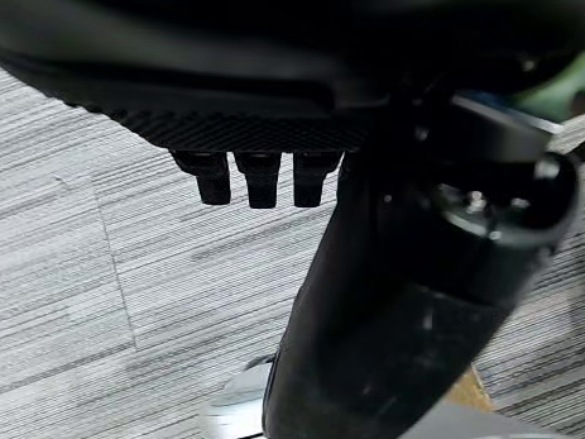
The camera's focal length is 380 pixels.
(1) 12 centimeters: is the spot at pixel x=332, y=353 farther than that from the camera?
a. No
b. Yes
Solution: a.
(2) Please tell me the depth of the spot at pixel x=578, y=259 as seen from the camera.
a. 104.0 centimeters
b. 59.2 centimeters
Solution: b.
(3) As seen in the photo, which lies farther from the camera: the spot at pixel x=92, y=195 or the spot at pixel x=15, y=363?
a. the spot at pixel x=15, y=363
b. the spot at pixel x=92, y=195
Solution: b.
(4) Compute the depth of the spot at pixel x=126, y=243 in camera coordinates.
a. 63.0 centimeters
b. 93.7 centimeters
c. 42.4 centimeters
Solution: a.
